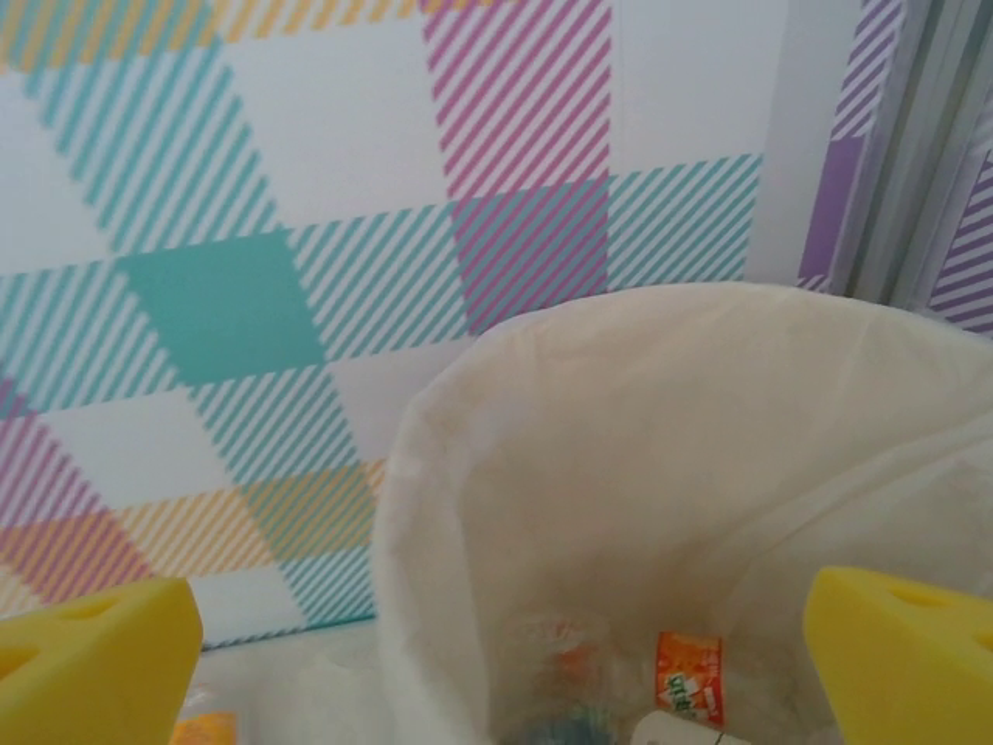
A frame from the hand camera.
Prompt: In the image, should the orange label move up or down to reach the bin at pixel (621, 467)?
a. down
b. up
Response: b

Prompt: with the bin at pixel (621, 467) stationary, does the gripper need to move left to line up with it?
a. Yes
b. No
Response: b

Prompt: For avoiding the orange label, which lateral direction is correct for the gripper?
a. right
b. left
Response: b

